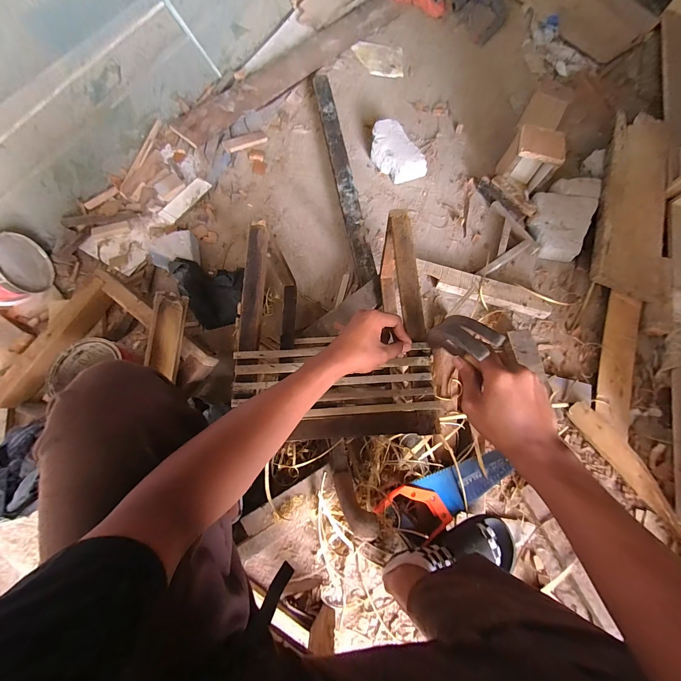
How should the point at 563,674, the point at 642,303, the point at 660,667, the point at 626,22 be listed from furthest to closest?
the point at 626,22
the point at 642,303
the point at 563,674
the point at 660,667

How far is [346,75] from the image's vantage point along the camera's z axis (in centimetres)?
114.3

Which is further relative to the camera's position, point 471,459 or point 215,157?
point 215,157

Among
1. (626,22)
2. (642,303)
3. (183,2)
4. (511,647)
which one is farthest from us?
(626,22)

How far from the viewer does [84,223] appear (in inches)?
35.65

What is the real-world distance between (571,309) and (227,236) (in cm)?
102.8

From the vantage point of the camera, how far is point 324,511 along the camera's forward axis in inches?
25.32

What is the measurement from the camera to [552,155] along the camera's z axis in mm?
878

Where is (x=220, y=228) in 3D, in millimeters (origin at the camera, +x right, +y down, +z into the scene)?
(-366, -343, 939)

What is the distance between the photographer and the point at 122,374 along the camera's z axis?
0.333m

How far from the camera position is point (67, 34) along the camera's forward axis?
820mm

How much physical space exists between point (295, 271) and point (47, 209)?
0.713 m

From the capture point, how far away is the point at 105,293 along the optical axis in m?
0.748

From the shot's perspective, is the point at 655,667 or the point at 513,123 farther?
the point at 513,123

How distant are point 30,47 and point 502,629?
4.877 ft

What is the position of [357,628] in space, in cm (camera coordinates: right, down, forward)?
(3.5, 61.3, 65.3)

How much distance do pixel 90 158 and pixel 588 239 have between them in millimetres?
1488

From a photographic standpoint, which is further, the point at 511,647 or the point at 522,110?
the point at 522,110

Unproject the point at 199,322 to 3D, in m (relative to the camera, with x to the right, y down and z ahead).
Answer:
(-0.384, -0.049, 0.838)

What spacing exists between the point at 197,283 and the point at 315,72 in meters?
0.952

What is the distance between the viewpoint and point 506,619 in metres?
0.345

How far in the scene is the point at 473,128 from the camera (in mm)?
1116

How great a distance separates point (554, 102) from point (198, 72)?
1275 mm
